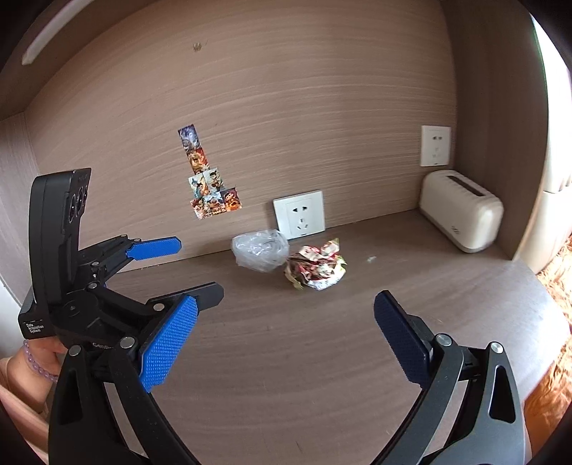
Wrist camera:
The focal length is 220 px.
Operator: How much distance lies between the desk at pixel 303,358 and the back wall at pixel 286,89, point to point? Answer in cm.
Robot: 35.7 centimeters
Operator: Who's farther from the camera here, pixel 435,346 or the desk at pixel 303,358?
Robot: The desk at pixel 303,358
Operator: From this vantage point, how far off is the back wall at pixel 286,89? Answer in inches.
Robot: 10.7 inches
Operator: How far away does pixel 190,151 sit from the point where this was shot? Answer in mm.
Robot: 303 millimeters
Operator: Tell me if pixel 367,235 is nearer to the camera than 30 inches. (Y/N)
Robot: Y
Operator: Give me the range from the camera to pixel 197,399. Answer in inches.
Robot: 7.5 inches
